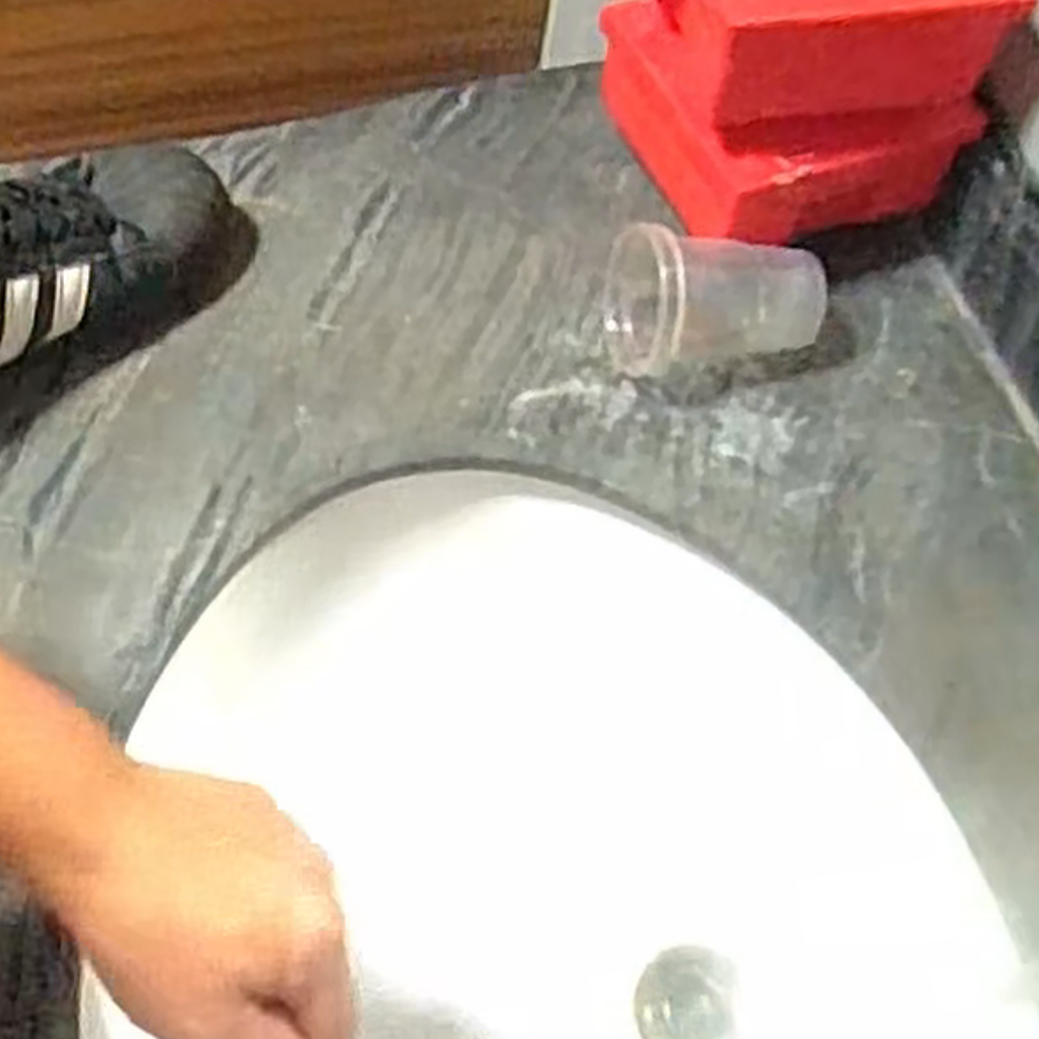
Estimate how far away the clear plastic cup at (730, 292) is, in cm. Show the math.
Edges: (603, 302), (828, 302)
Physical span ≈ 10.2 cm
Apparent span = 828 - 603 = 225 px
Focal length ≈ 1260 px
Distance from the camera = focal length × physical span / apparent span = 1260 × 10.2 / 225 = 57.1 cm
